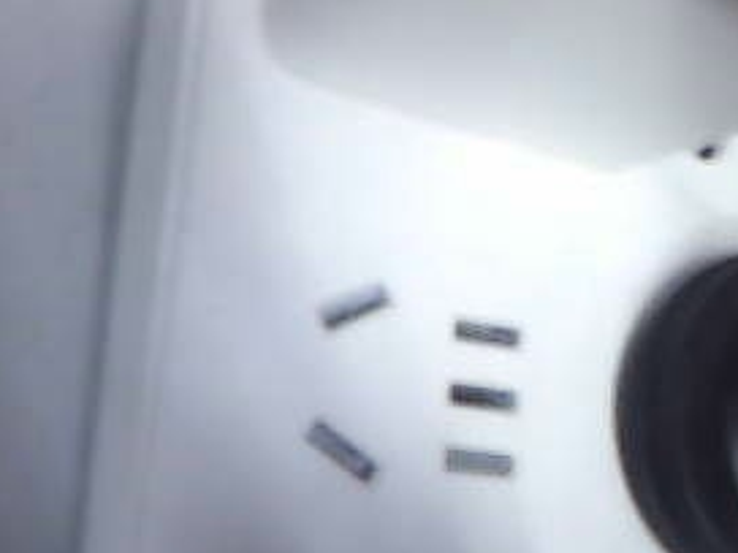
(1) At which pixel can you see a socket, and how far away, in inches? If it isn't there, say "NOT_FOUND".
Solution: (481, 399), 5 in
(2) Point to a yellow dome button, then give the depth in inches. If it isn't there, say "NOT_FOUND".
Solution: NOT_FOUND
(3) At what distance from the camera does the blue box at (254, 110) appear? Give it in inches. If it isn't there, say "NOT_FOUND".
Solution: NOT_FOUND
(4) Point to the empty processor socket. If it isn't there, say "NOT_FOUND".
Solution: NOT_FOUND
